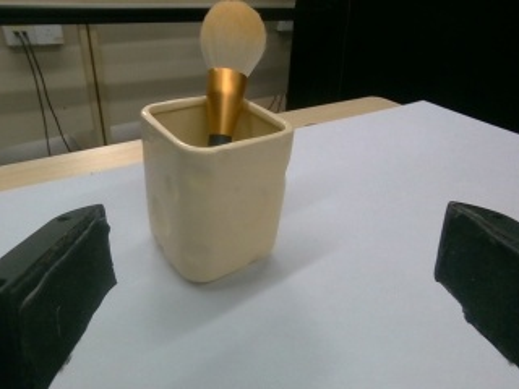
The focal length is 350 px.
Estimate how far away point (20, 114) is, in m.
1.241
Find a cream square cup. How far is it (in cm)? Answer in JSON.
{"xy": [216, 187], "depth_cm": 20.1}
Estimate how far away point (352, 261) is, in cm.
28.2
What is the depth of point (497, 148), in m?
0.493
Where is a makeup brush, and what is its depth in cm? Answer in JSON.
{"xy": [232, 29], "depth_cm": 23.3}
